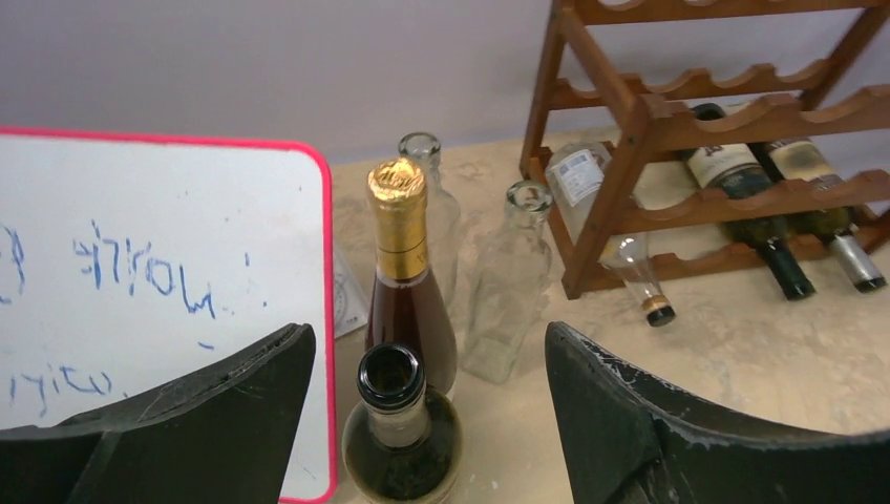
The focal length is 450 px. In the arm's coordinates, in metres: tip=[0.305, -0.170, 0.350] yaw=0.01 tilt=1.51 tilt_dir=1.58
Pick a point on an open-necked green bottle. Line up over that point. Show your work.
Open-necked green bottle: pixel (399, 452)
Going straight down, the gripper lands at: (431, 440)
Offset right in the picture ≈ -0.017 m
Offset up in the picture ≈ -0.004 m
Picture right, in the arm's axes = (cos(yaw), sin(yaw)) = (cos(0.01), sin(0.01)) = (1.000, 0.010)
Picture up, in the arm's axes = (-sin(yaw), cos(yaw)) = (-0.010, 1.000)
Move = offset right × picture right + offset up × picture up = -0.017 × (1.000, 0.010) + (-0.004) × (-0.010, 1.000) = (-0.017, -0.004) m
New position = tip + move = (0.305, -0.170) + (-0.017, -0.004) = (0.288, -0.174) m
Distance to move = √((-0.017)² + (-0.004)²) = 0.017 m
Already lined up (within 0.02 m)? 0.017 < 0.02, so yes
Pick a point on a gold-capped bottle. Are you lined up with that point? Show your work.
Gold-capped bottle: pixel (402, 247)
Going straight down, the gripper lands at: (431, 440)
Offset right in the picture ≈ -0.016 m
Offset up in the picture ≈ 0.073 m
Picture right, in the arm's axes = (cos(yaw), sin(yaw)) = (cos(0.01), sin(0.01)) = (1.000, 0.010)
Picture up, in the arm's axes = (-sin(yaw), cos(yaw)) = (-0.010, 1.000)
Move = offset right × picture right + offset up × picture up = -0.016 × (1.000, 0.010) + 0.073 × (-0.010, 1.000) = (-0.017, 0.073) m
New position = tip + move = (0.305, -0.170) + (-0.017, 0.073) = (0.288, -0.097) m
Distance to move = √((-0.017)² + 0.073²) = 0.075 m
Lined up (within 0.02 m)? 0.075 ≥ 0.02, so no
